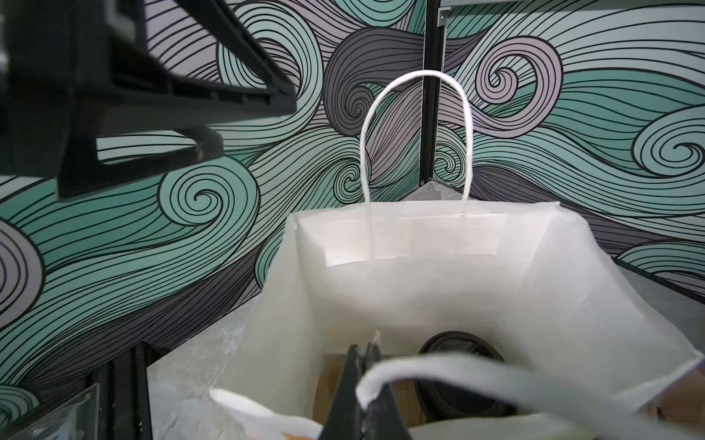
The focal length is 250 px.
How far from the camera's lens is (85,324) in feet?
1.191

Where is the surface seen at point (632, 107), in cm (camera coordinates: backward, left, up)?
(-38.6, -42.0, 16.0)

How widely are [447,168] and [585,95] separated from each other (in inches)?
12.58

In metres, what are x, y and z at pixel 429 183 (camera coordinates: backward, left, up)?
(-0.694, -0.186, 0.086)

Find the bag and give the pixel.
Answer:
(419,297)

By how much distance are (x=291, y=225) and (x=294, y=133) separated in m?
0.304

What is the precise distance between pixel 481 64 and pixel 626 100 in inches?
9.76

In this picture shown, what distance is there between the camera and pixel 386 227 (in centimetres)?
20.9

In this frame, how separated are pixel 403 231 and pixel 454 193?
19.40 inches

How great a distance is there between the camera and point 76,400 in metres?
0.362

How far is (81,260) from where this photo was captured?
1.090 ft

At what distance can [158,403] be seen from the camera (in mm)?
353

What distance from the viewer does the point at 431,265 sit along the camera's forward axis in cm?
23.3

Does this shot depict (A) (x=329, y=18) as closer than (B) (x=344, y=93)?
Yes

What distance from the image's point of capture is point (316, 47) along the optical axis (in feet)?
1.359

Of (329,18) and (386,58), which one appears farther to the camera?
(386,58)

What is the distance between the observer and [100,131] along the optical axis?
6.0 cm

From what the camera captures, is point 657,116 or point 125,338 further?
point 125,338
